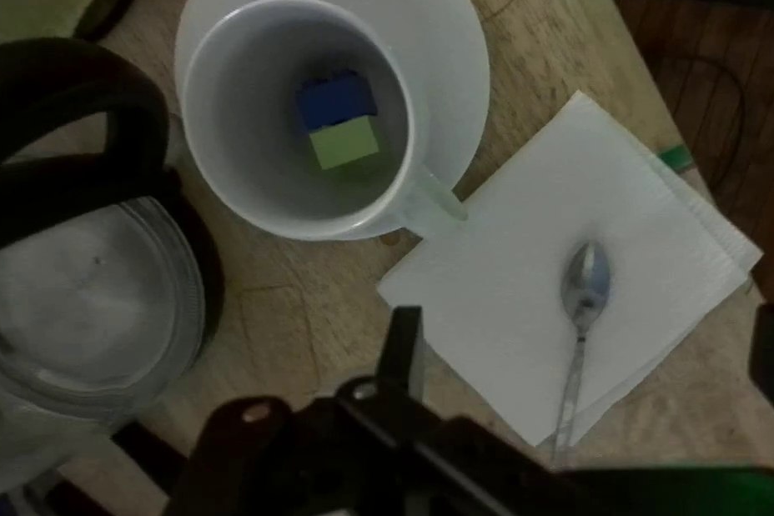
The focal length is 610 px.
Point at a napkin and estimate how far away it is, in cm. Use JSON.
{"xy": [578, 190], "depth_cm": 34.8}
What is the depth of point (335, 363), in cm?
38.5
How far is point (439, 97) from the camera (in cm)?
33.3
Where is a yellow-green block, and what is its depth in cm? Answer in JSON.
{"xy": [344, 142], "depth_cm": 30.8}
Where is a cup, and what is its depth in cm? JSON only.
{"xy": [288, 40], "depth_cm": 26.8}
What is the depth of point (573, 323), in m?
0.363
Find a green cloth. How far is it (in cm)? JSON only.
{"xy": [32, 4], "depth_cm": 32.2}
